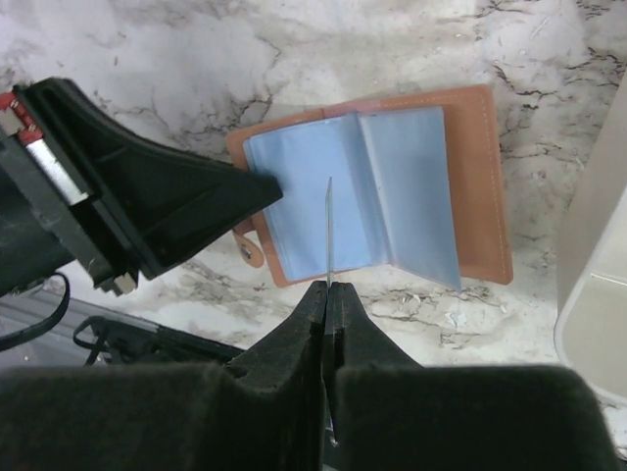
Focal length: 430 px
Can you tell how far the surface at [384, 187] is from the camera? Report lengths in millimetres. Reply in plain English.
Along the camera's viewing axis, the surface at [384, 187] is 239 millimetres out.
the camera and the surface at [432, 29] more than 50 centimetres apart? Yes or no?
No.
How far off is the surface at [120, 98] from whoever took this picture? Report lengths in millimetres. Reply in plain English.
The surface at [120, 98] lies at roughly 313 millimetres from the camera.
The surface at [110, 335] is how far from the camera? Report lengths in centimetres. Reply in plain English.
The surface at [110, 335] has a depth from the camera of 46.5 centimetres.
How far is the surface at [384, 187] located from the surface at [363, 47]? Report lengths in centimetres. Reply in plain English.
The vector from the surface at [384, 187] to the surface at [363, 47] has a length of 7.5 centimetres.
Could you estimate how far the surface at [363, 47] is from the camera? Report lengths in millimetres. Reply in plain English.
The distance from the camera to the surface at [363, 47] is 220 millimetres.
